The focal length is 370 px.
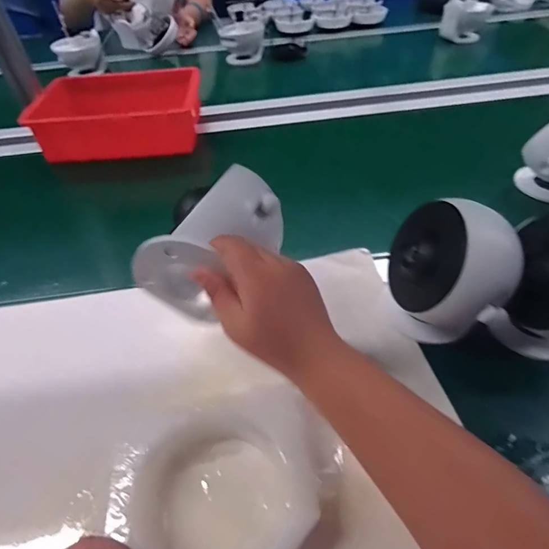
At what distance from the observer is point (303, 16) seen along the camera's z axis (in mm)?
1132

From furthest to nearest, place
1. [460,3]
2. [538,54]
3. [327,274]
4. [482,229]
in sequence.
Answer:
[538,54], [460,3], [327,274], [482,229]

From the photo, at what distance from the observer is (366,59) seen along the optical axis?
3.881 ft

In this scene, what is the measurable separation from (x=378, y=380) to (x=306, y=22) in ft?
3.875

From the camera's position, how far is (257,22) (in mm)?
929

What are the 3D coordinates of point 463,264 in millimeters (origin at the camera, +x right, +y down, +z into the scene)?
(151, -8, 307)

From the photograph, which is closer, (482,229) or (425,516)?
(425,516)

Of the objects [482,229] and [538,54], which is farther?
[538,54]

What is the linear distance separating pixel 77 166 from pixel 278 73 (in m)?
0.714

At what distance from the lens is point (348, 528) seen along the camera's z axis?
0.282 m

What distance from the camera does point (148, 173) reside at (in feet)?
2.347

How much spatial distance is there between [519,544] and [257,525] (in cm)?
16.2

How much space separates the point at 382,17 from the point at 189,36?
0.582 meters

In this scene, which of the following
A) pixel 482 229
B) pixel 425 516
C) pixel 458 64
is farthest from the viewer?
pixel 458 64

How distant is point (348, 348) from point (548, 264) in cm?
20.0

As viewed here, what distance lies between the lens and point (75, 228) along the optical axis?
2.412 ft

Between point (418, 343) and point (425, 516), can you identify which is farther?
point (418, 343)

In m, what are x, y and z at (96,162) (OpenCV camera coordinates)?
(-0.335, -0.210, 0.682)

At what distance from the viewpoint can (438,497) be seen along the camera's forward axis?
0.242 m

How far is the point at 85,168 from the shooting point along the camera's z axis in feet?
2.248

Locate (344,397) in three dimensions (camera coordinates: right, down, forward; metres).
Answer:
(0.051, 0.091, 0.279)

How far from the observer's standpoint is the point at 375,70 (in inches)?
47.49

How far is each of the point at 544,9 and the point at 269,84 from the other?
902 millimetres
